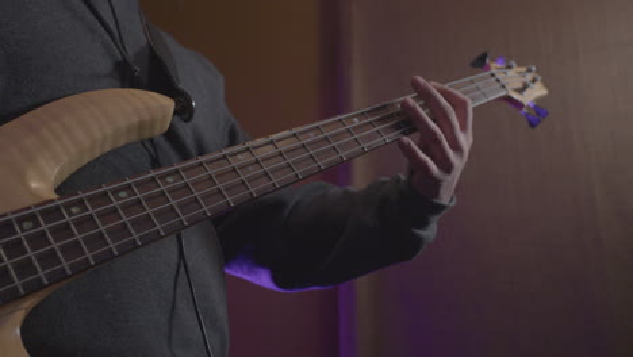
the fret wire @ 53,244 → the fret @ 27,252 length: 0.019 meters
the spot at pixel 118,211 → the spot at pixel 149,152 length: 0.170 meters
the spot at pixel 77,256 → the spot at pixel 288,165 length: 0.234 meters
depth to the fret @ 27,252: 0.385 meters
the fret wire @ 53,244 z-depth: 0.396 meters
